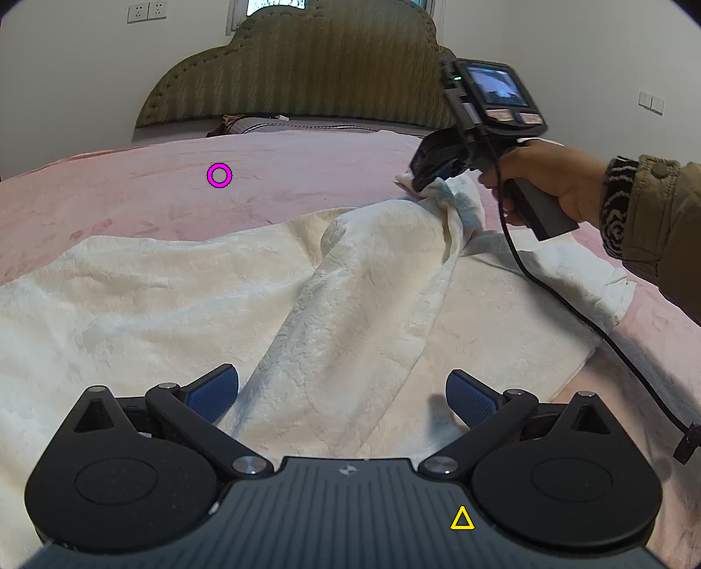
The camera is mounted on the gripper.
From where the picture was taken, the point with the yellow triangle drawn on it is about 1.8 inches away.
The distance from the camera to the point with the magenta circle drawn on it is 15.4 inches.
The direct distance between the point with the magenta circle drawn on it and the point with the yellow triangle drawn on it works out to 17.4 inches.
